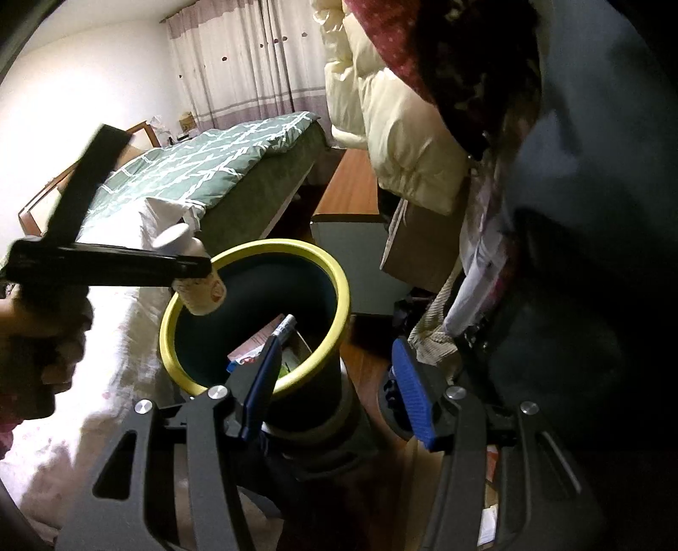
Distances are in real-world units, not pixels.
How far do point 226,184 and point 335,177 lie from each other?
46.3 centimetres

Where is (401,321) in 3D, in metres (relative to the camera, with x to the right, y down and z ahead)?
(0.194, 0.130, 0.753)

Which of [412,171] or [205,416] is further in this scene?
[412,171]

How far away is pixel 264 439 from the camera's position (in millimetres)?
382

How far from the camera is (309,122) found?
1738 mm

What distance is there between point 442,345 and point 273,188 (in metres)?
1.21

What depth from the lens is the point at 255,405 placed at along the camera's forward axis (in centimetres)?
7.6

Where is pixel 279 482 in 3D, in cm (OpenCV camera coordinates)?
(-9.4, 34.2, 32.7)

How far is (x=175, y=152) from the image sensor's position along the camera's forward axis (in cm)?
180.3

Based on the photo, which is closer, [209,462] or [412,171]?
[209,462]

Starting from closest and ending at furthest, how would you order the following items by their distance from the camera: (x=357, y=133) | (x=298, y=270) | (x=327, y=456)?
(x=357, y=133)
(x=298, y=270)
(x=327, y=456)

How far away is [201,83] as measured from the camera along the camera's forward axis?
2.27 metres

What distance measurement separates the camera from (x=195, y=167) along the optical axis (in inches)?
45.94

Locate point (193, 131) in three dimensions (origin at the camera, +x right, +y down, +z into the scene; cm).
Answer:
(-192.6, -198.1, 271.3)

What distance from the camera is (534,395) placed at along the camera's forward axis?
11.0 centimetres

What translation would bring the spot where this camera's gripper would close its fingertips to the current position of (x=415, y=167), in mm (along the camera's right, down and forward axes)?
(63, -126, 63)

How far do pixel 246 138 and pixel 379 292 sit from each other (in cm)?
141.0

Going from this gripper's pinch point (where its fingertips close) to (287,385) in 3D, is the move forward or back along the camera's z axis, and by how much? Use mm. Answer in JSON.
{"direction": "forward", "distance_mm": 73}

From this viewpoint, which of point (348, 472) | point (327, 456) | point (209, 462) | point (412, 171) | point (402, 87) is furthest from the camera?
point (348, 472)

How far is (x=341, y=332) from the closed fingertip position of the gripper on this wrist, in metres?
0.11

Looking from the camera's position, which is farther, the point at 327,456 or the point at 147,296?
the point at 327,456

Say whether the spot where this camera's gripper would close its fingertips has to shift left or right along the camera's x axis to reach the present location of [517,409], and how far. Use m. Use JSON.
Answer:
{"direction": "right", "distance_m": 0.058}

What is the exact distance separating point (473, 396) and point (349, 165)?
905 millimetres

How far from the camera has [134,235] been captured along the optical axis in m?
0.34

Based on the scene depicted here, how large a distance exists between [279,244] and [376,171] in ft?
0.58

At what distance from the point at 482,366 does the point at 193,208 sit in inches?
25.10

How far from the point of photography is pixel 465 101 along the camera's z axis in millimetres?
107
